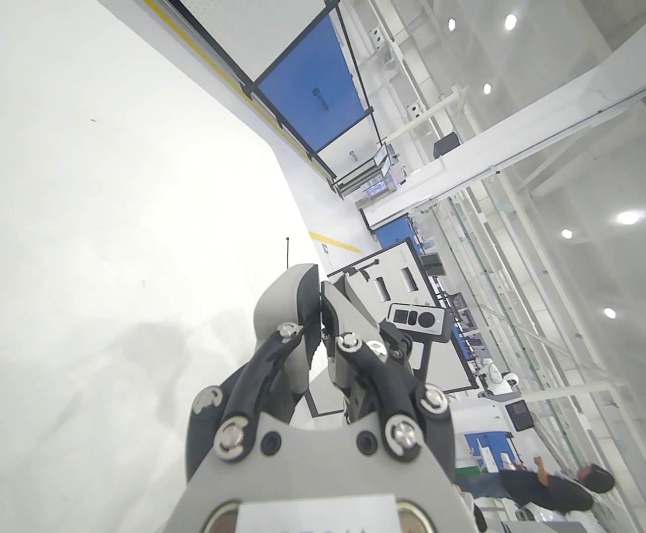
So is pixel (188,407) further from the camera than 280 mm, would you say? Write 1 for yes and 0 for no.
0

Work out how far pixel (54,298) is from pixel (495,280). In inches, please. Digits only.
201.0

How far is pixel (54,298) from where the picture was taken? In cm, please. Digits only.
15.2

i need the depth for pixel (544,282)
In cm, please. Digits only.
340.4

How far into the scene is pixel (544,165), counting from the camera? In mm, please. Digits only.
2890

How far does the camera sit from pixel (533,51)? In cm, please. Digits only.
225.9

